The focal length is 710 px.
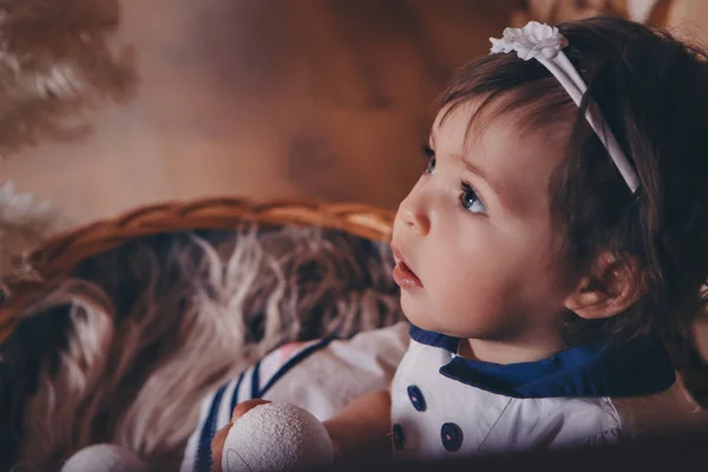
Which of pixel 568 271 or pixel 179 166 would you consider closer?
pixel 568 271

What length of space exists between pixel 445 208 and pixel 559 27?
17 cm

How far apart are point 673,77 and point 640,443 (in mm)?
301

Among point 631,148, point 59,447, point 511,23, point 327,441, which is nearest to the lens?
point 631,148

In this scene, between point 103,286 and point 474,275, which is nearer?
point 474,275

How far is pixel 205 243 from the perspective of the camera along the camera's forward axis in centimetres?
95

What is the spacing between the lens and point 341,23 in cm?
170

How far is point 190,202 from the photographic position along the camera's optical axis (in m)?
0.95

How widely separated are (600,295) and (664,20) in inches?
22.4

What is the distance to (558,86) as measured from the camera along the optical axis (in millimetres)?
496

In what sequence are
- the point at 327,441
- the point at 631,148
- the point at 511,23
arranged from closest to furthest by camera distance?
the point at 631,148 < the point at 327,441 < the point at 511,23

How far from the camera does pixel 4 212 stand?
761 millimetres

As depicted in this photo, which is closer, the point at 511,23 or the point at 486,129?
the point at 486,129

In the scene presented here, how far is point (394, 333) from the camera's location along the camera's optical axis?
0.84 metres

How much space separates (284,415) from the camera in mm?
556

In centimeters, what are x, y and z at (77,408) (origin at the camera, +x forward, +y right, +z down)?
(81, -32, 20)

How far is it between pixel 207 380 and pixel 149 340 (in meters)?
0.09

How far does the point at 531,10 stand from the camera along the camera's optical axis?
141cm

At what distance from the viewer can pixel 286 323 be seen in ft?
2.99

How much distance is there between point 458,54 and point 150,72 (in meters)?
0.70

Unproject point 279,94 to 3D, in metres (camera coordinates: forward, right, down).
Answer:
(1.62, -0.17, -0.32)

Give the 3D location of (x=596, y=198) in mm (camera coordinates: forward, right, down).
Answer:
(482, 164, -25)

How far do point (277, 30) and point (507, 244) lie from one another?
1.32 m
